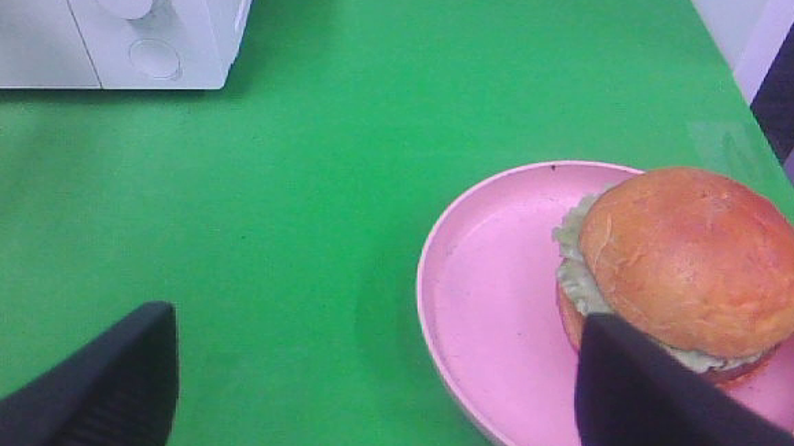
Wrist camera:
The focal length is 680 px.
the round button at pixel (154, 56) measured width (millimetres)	34
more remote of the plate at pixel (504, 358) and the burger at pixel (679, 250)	plate
